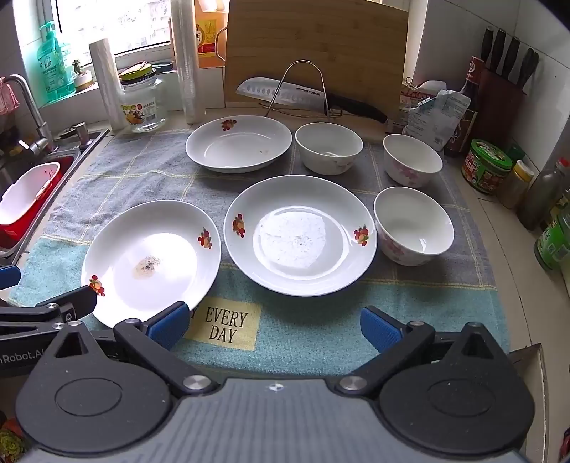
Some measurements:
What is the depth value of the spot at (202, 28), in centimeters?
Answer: 41.6 cm.
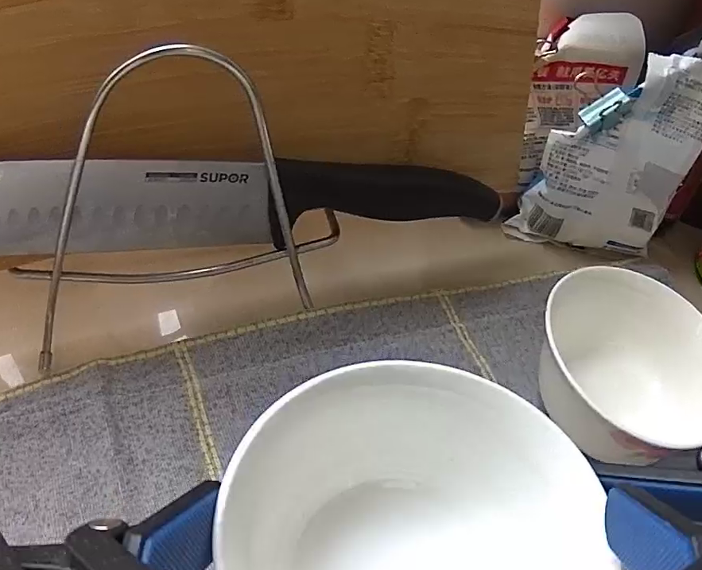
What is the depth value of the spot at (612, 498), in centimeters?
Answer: 12.5 cm.
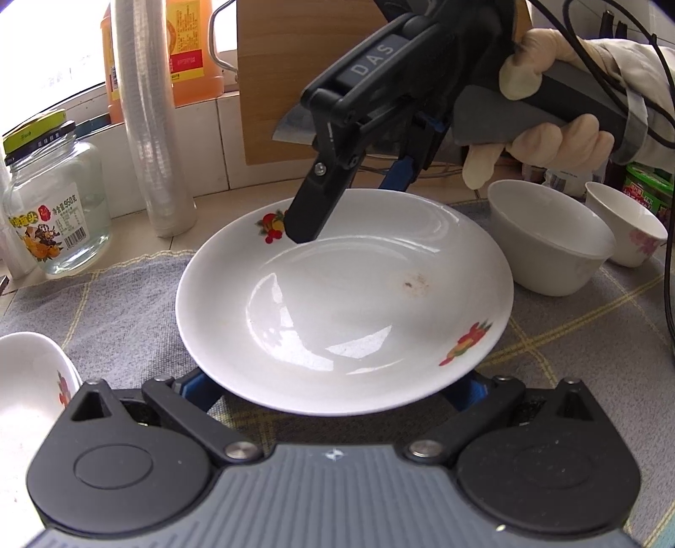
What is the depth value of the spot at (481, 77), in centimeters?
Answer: 12.5 cm.
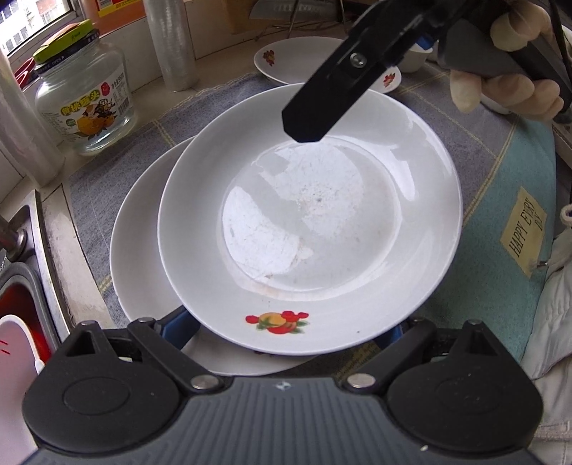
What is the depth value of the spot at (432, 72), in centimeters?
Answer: 33.8 cm.
